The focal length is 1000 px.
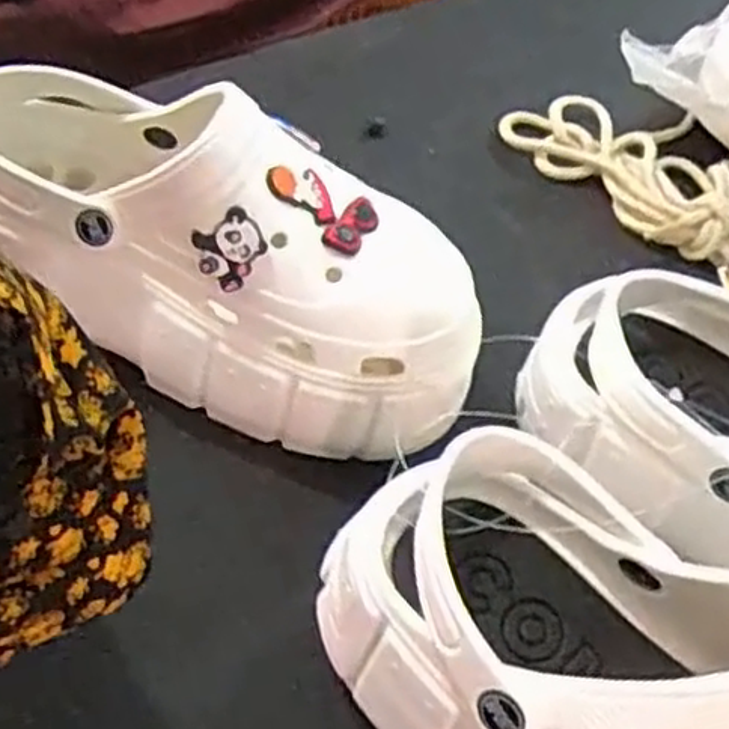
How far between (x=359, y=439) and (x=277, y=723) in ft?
0.381

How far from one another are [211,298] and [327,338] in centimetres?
5.1

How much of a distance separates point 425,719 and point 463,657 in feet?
0.115

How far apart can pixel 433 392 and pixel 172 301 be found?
0.114 m

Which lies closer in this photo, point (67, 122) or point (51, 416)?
point (51, 416)

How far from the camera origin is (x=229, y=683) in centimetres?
38.1

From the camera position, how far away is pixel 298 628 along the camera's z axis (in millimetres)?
395

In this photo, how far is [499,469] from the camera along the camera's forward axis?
0.361m

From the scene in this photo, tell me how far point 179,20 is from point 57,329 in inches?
49.80

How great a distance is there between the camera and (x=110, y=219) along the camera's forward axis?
40.3cm

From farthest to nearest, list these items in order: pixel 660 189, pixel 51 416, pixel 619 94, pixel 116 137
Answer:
pixel 619 94, pixel 660 189, pixel 116 137, pixel 51 416

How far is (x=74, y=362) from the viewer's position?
22.6 centimetres

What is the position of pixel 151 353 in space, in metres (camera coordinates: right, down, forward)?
(-0.093, -0.005, 0.432)

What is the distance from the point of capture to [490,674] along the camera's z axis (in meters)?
0.307

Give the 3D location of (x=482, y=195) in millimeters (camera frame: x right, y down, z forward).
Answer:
(67, -96, 574)

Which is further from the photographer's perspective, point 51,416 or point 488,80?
point 488,80

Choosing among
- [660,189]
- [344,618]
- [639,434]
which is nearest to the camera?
[344,618]

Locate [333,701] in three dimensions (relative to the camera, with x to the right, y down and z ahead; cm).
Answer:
(-1.2, 12.6, 37.9)

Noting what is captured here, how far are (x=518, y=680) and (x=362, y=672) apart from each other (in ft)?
0.212

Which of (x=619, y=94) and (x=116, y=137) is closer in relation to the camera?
(x=116, y=137)

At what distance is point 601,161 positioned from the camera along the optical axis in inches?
22.54

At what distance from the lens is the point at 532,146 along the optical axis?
22.82 inches

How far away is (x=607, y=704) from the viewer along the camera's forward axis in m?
0.296
